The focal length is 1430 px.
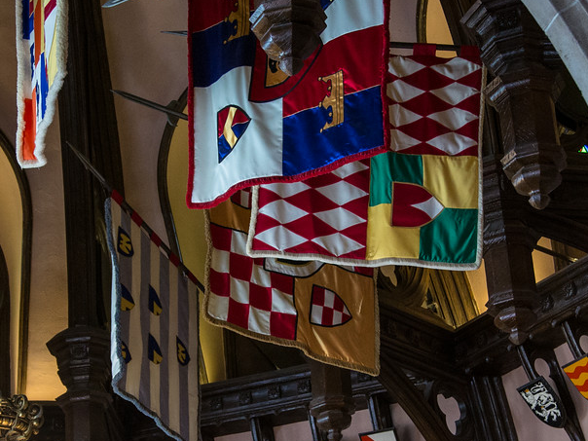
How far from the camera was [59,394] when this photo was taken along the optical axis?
1046 cm

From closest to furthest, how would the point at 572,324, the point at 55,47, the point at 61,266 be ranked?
the point at 55,47 < the point at 572,324 < the point at 61,266

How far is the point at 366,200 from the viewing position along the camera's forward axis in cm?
650

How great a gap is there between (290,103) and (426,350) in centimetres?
373

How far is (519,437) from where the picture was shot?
377 inches

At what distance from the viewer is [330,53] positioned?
5.86 meters

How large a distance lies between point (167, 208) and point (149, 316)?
274 cm

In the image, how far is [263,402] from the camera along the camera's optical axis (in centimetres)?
1011

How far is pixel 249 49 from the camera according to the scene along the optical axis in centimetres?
604

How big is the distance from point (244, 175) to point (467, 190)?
1.10m

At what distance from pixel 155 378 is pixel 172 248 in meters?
2.67

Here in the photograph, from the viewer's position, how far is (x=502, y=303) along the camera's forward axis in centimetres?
702

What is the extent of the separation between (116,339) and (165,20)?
11.2ft

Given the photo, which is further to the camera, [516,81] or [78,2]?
[78,2]

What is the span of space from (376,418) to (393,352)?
3.79 feet

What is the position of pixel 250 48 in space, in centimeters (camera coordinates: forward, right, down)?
(604, -18, -72)

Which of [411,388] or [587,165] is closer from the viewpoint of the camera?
[587,165]

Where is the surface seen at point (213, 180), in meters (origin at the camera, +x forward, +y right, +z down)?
(5.97, -0.34, -0.17)

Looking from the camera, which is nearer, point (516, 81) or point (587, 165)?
point (516, 81)

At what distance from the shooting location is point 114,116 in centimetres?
998

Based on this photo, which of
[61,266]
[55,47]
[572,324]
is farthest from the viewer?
[61,266]

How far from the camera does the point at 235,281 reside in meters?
7.37

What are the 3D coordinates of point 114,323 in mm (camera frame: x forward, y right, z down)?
(7533, -952, 547)
